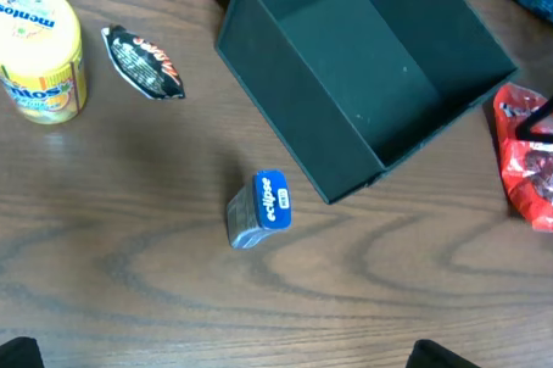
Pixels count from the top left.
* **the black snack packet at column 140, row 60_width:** 3.6 centimeters
